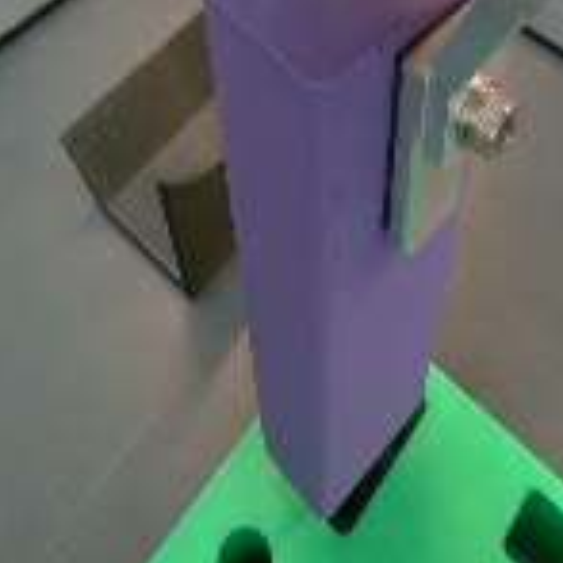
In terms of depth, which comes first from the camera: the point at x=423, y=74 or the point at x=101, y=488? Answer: The point at x=423, y=74
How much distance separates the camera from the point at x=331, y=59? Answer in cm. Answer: 11.1 cm
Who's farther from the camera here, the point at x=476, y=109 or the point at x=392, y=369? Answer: The point at x=392, y=369
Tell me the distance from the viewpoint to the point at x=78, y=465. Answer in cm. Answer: 31.7 cm
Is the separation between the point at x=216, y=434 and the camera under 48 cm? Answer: Yes
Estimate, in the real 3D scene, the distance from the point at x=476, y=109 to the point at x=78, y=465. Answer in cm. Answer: 26.5 cm
